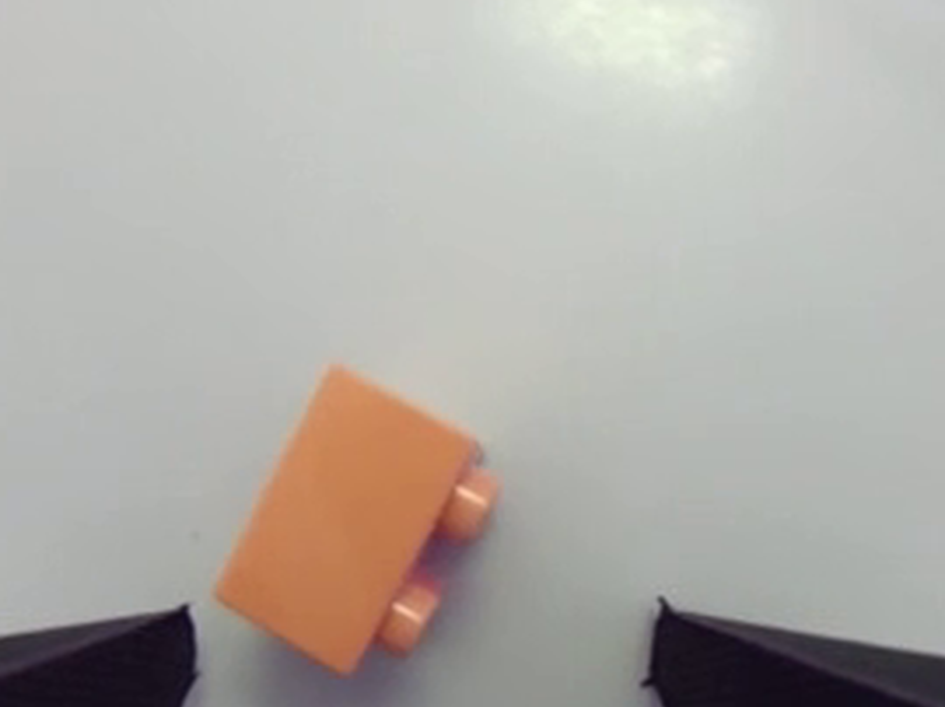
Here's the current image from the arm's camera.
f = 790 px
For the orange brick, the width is 2 centimetres.
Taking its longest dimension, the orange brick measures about 3 centimetres.
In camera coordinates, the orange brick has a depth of 9 centimetres.
